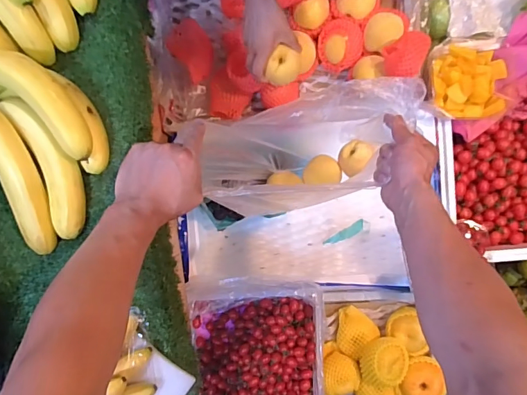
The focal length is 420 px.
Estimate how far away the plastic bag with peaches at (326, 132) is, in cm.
66.8
